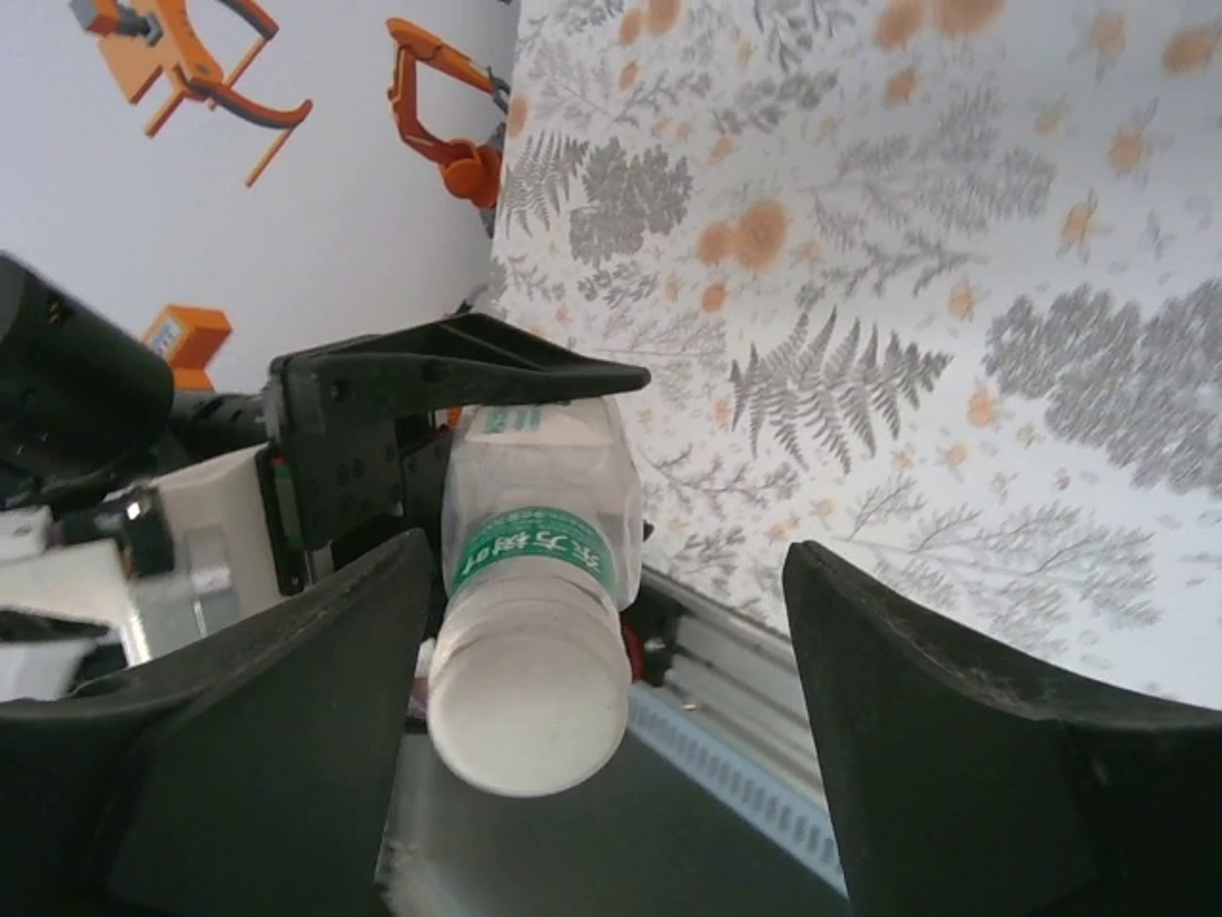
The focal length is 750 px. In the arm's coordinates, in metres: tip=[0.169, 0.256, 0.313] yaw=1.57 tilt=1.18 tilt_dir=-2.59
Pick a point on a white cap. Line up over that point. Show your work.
White cap: at (527, 705)
Where the gripper would land: (1140, 517)
Error right in the image ≈ -0.007 m
Error up in the image ≈ -0.029 m
Image right, in the arm's axes = (cos(yaw), sin(yaw)) = (cos(1.57), sin(1.57)) = (0.001, 1.000)
Image up, in the arm's axes = (-sin(yaw), cos(yaw)) = (-1.000, 0.001)
Move = error right × image right + error up × image up = -0.007 × (0.001, 1.000) + (-0.029) × (-1.000, 0.001) = (0.029, -0.007) m
Target = tip + move = (0.169, 0.256) + (0.029, -0.007) = (0.198, 0.249) m
Length of the move = √(0.029² + (-0.007)²) = 0.030 m
Lined up before the move (within 0.02 m)? 0.030 ≥ 0.02, so no
